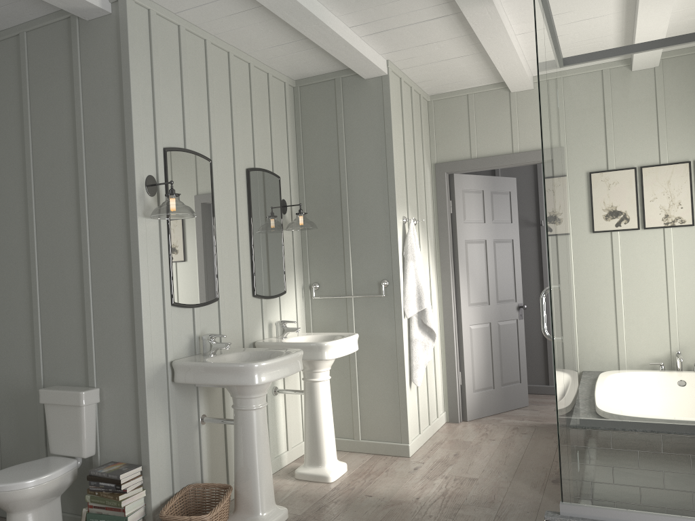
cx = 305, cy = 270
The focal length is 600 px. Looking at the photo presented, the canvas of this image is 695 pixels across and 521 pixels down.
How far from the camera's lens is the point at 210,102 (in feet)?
11.7

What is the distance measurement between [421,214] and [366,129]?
891 millimetres

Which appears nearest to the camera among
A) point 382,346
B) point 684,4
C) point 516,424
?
point 684,4

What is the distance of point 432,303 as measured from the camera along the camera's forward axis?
4888 millimetres

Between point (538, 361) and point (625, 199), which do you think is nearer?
point (625, 199)

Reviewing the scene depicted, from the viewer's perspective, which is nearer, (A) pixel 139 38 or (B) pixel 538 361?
(A) pixel 139 38

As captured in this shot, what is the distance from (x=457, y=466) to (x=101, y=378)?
7.67ft

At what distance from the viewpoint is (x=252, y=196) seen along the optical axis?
3.92 metres

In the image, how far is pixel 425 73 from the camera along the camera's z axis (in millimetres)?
4530

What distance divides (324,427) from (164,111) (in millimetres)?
2137

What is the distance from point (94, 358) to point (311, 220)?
1980 millimetres

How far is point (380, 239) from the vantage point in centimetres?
426

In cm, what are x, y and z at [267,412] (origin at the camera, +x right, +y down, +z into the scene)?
(-25, 94, 397)

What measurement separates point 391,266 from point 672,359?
8.00ft

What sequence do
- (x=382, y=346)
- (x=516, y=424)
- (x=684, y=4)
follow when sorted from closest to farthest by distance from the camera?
(x=684, y=4) → (x=382, y=346) → (x=516, y=424)

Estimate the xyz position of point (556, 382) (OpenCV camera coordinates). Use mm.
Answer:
(849, 380, 2026)

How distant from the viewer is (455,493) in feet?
11.4

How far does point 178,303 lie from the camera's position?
319 centimetres

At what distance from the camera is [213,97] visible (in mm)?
3587

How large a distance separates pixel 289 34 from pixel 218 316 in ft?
5.80

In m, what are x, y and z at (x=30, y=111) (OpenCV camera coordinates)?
(-1.52, -0.88, 3.32)

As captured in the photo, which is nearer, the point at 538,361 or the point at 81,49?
the point at 81,49

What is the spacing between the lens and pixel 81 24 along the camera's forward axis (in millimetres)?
3129
